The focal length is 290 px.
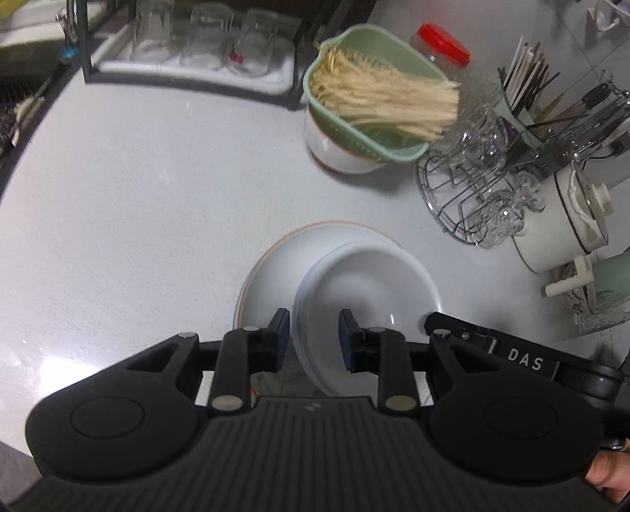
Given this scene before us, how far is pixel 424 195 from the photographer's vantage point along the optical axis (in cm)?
39.3

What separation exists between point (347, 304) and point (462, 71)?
385 millimetres

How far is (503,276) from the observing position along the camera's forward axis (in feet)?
1.382

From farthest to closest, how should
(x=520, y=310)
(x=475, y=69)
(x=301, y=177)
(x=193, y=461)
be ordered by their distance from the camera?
(x=520, y=310) → (x=475, y=69) → (x=301, y=177) → (x=193, y=461)

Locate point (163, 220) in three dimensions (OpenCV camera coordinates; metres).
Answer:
(-0.136, -0.024, 0.243)

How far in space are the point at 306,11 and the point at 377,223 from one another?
287mm

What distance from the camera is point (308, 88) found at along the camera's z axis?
0.244 metres

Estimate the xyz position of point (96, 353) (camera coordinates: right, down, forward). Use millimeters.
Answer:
(-175, 85, 178)

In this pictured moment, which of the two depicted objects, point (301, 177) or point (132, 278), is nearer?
point (132, 278)

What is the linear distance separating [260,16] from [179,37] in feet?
0.361

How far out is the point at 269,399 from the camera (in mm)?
61

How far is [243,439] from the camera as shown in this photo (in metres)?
0.048

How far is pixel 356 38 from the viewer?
257mm

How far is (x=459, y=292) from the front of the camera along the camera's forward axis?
0.361 meters

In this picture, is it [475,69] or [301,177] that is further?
[475,69]

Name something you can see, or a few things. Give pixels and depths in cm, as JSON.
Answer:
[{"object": "white lidded pot", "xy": [567, 221], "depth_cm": 36.4}, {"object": "red-lidded jar", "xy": [443, 43], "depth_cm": 31.5}, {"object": "pale speckled countertop", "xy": [138, 177], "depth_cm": 24.5}]

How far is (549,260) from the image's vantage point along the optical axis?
0.430 meters

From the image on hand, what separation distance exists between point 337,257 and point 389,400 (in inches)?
5.54
